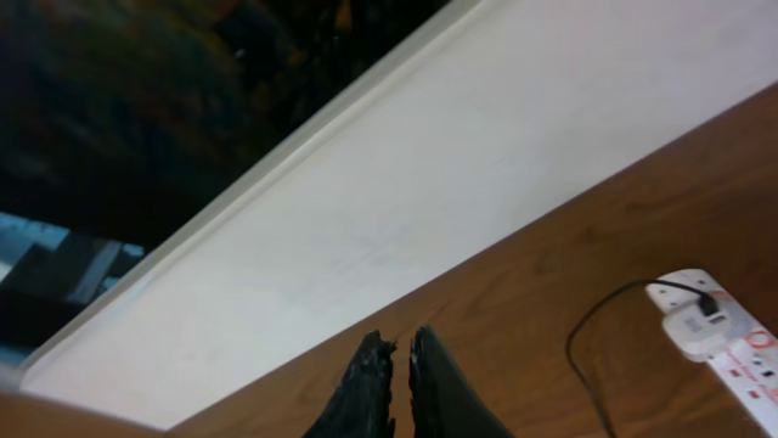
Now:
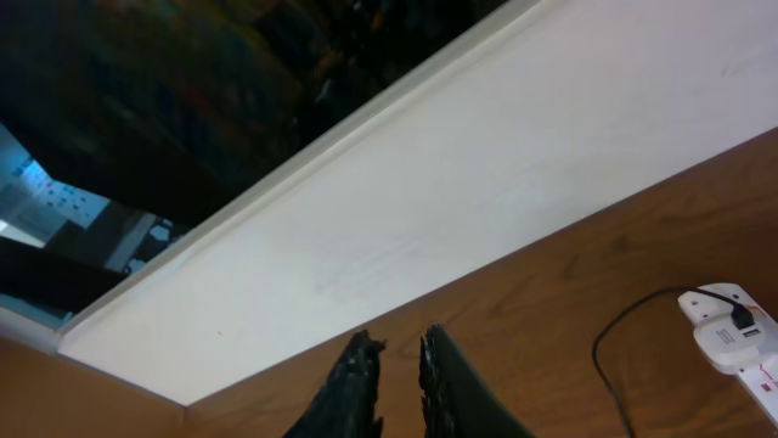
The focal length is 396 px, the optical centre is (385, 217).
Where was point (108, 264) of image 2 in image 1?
[71, 296]
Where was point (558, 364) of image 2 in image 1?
[535, 362]
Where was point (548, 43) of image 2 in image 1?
[501, 37]
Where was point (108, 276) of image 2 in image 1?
[71, 308]
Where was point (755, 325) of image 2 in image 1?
[720, 311]
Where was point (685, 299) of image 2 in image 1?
[652, 288]
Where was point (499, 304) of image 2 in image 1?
[473, 304]
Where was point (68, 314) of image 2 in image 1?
[30, 349]
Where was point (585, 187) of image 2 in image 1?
[551, 180]
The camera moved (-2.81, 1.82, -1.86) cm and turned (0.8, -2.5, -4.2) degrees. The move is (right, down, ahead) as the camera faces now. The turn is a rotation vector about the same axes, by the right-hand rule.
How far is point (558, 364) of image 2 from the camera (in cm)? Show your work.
Match in image 1: (535, 362)
Lens distortion: small
Corrected for the turn = (535, 362) rotated by (-0.8, 2.5, 4.2) degrees = (544, 382)
Disparity in y = 382 − 364 = 18 px
Pixels from centre = 382 − 217 = 165 px
Depth = (focal length × move down − pixels from centre × move ahead) / disparity = (396 × 1.82 − 165 × (-1.86)) / 18 = (720.72 − (-306.9)) / 18 = 1027.62 / 18 = 57.1 cm
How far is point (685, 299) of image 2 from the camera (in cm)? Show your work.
Match in image 1: (652, 288)
Lens distortion: small
Corrected for the turn = (652, 288) rotated by (-0.8, 2.5, 4.2) degrees = (672, 317)
Disparity in y = 317 − 299 = 18 px
Pixels from centre = 317 − 217 = 100 px
Depth = (focal length × move down − pixels from centre × move ahead) / disparity = (396 × 1.82 − 100 × (-1.86)) / 18 = (720.72 − (-186)) / 18 = 906.72 / 18 = 50.4 cm
